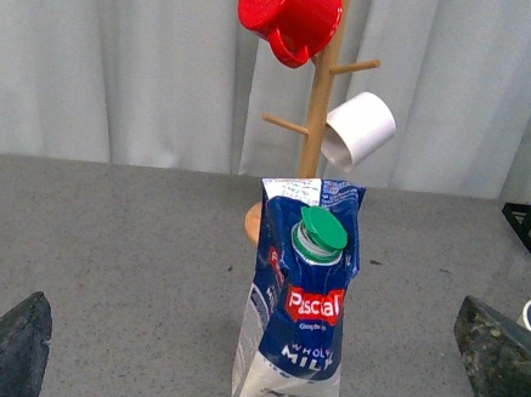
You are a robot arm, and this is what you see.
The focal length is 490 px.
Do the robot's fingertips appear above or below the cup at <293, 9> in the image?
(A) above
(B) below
B

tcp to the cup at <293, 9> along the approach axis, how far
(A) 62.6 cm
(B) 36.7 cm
B

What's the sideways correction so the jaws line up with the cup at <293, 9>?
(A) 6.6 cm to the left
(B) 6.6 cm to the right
B

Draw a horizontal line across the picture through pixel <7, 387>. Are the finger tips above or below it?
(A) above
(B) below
A

